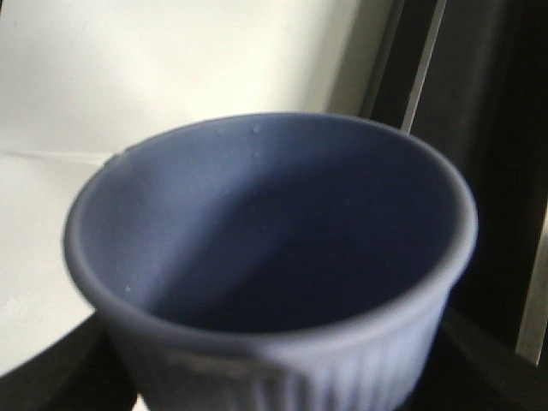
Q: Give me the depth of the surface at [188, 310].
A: 0.131 meters
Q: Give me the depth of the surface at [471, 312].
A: 0.292 meters
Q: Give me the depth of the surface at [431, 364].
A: 0.089 meters
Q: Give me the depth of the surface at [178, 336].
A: 0.061 meters
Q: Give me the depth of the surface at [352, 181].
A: 0.116 meters
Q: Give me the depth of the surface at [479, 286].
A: 0.292 meters
